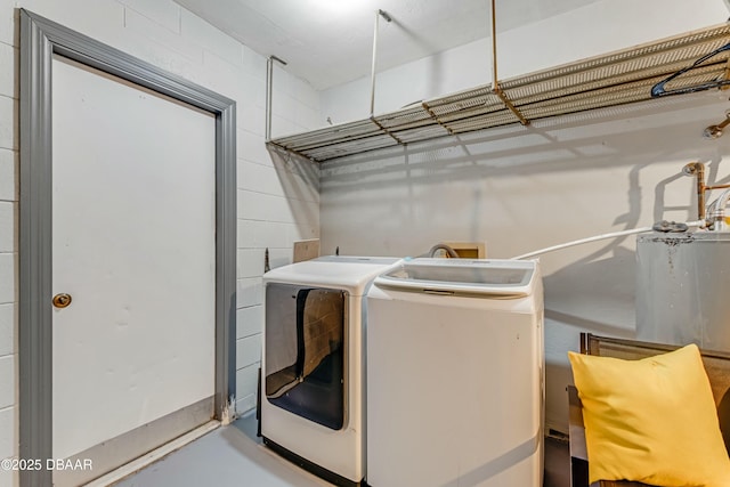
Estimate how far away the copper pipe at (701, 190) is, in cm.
155.6
